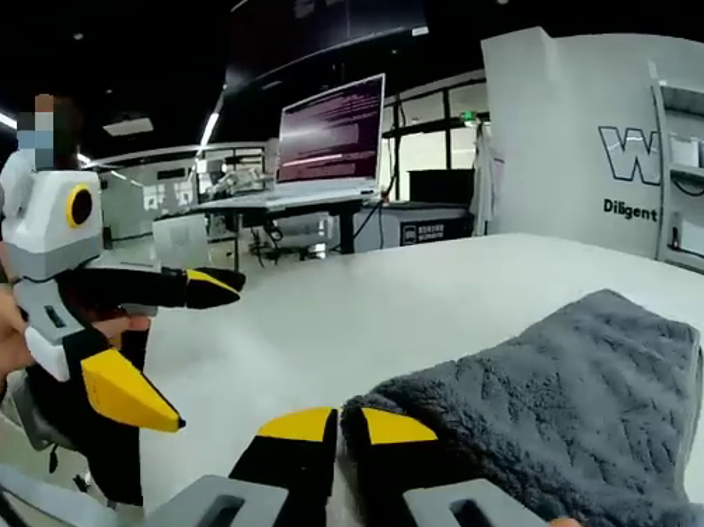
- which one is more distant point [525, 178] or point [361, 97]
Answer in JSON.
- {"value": "point [525, 178]"}
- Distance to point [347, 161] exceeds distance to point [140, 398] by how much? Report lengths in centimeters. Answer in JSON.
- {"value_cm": 50.5}
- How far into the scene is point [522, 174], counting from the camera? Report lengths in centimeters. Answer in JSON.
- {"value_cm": 232.6}
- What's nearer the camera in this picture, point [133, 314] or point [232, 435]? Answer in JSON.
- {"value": "point [232, 435]"}
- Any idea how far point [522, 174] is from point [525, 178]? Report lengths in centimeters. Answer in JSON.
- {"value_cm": 4.7}
